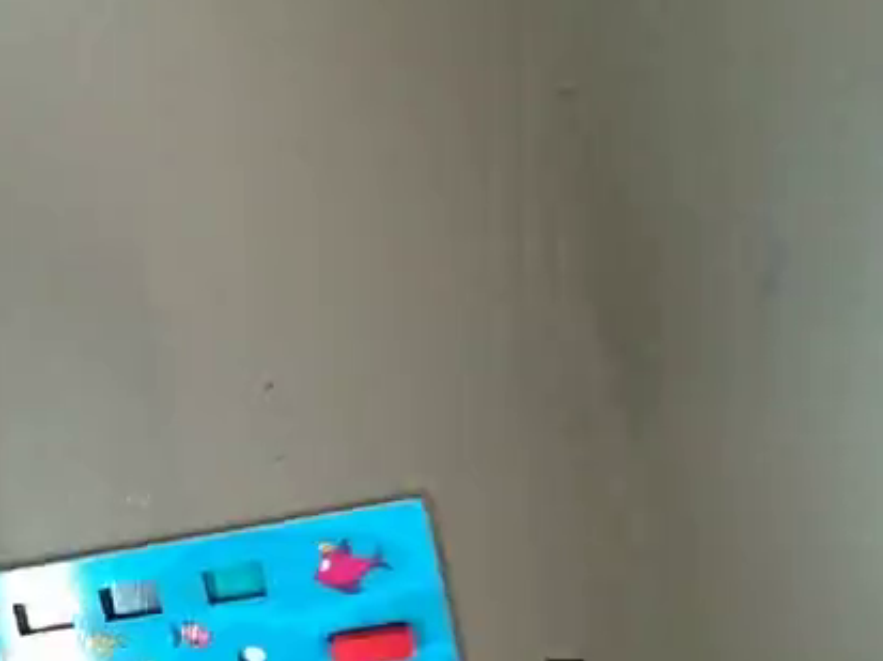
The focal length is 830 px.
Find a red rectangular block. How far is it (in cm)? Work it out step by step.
Location: (364, 647)
Edge pixels: (332, 652), (413, 639)
Apparent size = sqrt((413 - 332)**2 + (652 - 639)**2) = 82 px
Actual size ~ 3.2 cm
Distance = focal length * actual size / apparent size = 830 * 3.2 / 82 = 32.4 cm
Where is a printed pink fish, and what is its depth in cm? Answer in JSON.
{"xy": [341, 572], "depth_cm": 32.6}
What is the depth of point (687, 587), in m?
0.313
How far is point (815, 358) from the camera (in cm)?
30.1
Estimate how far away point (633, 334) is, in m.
0.308
